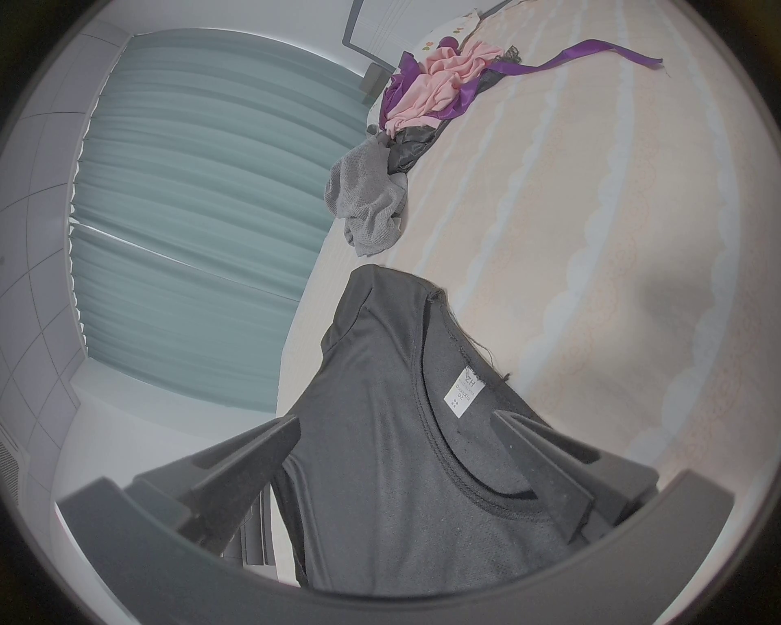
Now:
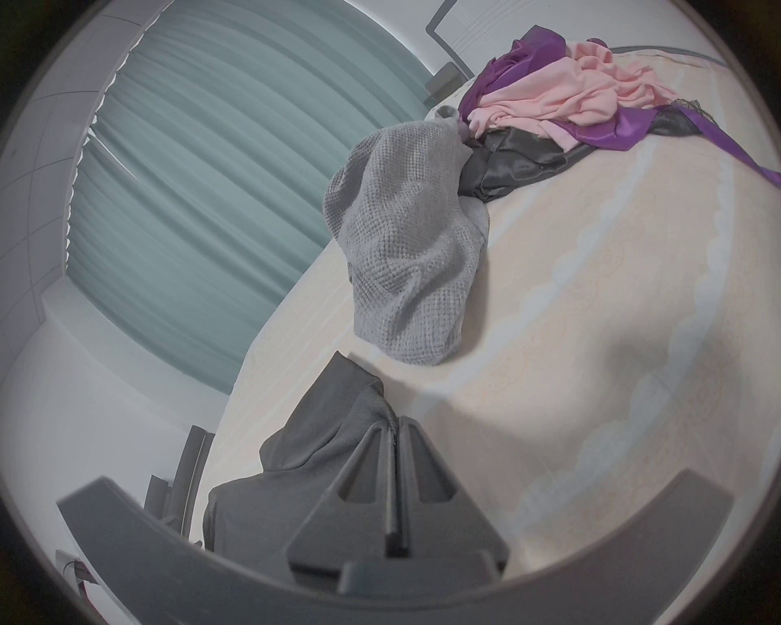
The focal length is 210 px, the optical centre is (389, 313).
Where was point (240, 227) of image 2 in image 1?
[241, 256]
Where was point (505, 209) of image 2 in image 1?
[412, 172]
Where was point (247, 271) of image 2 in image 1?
[258, 292]
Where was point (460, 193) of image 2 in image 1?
[390, 173]
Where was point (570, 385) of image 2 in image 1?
[430, 218]
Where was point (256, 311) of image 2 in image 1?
[275, 325]
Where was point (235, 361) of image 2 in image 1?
[268, 377]
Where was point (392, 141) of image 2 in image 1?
[347, 162]
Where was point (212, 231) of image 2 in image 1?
[217, 267]
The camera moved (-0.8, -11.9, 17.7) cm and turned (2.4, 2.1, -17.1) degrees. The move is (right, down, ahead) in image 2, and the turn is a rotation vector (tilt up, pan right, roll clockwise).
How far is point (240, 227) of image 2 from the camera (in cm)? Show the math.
In image 1: (241, 256)
Lens distortion: too large to triangulate
Depth by eye ≈ 112.4 cm
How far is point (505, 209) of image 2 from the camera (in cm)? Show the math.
In image 1: (412, 172)
Lens distortion: too large to triangulate
Depth by eye ≈ 17.0 cm
